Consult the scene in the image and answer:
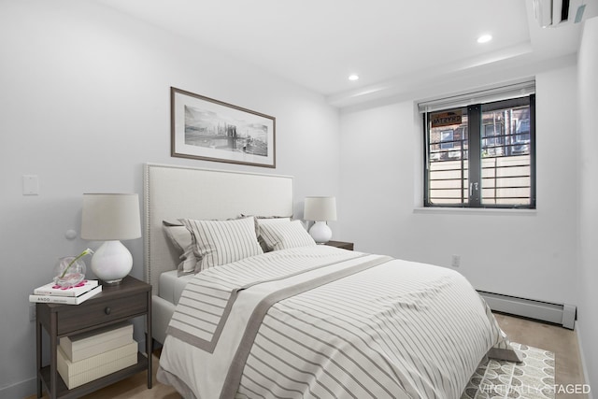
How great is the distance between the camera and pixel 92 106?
86.0 inches

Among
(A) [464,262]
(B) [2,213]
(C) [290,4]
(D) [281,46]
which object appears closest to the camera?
(B) [2,213]

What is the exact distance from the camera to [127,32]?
2.37 meters

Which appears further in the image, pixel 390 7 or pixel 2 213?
pixel 390 7

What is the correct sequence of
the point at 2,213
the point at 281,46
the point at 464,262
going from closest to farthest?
the point at 2,213 < the point at 281,46 < the point at 464,262

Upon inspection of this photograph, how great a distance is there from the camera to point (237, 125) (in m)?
3.12

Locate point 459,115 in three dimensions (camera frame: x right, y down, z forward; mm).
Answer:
(1870, -981, 3688)

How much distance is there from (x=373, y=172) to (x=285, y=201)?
131 centimetres

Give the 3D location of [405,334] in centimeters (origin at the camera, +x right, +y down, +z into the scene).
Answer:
(46, 58, 136)

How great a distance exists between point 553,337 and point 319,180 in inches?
109

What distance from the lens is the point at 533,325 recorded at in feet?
9.46

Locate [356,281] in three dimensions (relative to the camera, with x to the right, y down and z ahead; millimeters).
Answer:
(337, 482, 1854)

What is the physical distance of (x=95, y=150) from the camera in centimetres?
220

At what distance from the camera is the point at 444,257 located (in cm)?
359

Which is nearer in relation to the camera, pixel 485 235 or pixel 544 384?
pixel 544 384

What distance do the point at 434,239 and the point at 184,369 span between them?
2978 millimetres

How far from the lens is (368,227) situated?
4.18m

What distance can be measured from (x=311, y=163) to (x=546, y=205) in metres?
2.46

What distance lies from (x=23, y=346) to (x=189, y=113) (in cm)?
197

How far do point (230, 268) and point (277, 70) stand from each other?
2.31 metres

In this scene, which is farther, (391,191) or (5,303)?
(391,191)

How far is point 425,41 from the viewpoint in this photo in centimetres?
284

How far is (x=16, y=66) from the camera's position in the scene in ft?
6.19
